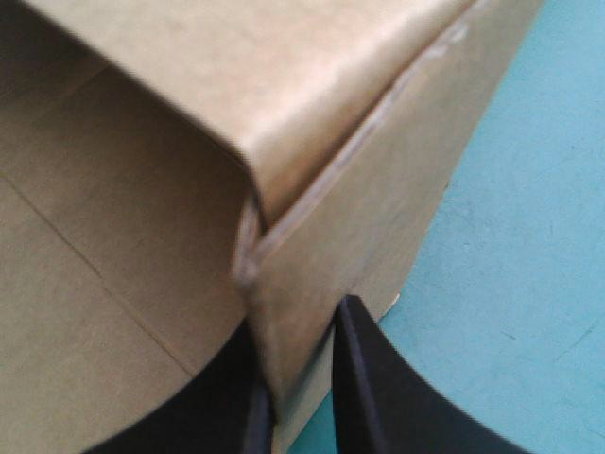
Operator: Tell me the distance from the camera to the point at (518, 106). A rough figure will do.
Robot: 29 cm.
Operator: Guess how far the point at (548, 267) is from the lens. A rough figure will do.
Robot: 25 cm.
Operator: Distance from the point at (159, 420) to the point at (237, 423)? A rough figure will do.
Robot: 1 cm.
